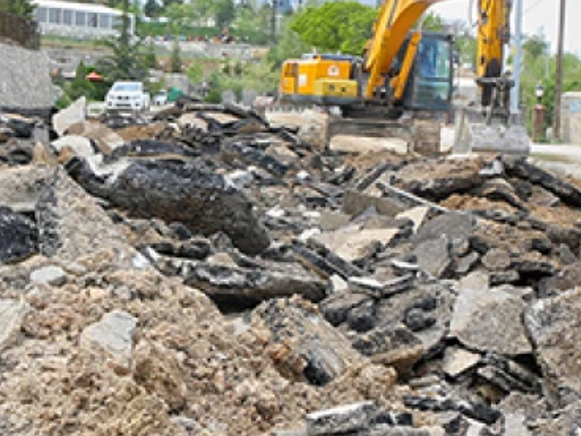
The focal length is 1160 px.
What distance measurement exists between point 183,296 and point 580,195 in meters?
6.52

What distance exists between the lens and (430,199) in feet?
33.7

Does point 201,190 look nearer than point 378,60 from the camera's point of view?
Yes

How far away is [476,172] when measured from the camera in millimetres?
10589

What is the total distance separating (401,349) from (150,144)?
6.59 m

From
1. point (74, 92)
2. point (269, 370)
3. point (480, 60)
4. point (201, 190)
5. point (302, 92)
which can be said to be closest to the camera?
point (269, 370)

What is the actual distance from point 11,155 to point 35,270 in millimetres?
5098

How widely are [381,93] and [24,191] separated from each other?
15127 millimetres

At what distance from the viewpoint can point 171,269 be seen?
567cm

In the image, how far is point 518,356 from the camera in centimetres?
525

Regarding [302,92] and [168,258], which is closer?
[168,258]

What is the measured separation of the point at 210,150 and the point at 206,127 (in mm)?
2672

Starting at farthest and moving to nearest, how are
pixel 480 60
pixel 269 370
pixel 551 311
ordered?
1. pixel 480 60
2. pixel 551 311
3. pixel 269 370

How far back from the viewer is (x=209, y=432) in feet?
12.1

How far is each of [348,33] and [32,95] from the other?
112 ft

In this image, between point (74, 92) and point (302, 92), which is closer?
point (302, 92)

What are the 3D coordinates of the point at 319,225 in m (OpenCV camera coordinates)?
(0.22, 0.06, 9.26)

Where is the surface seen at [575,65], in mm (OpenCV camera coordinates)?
(14108, -7539, 59712)

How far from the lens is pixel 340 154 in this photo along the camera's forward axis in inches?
686

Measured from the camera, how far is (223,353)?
175 inches

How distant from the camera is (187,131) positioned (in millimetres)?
14843

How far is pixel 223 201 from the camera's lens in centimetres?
673

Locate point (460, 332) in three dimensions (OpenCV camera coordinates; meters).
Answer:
(0.76, 0.52, 5.30)
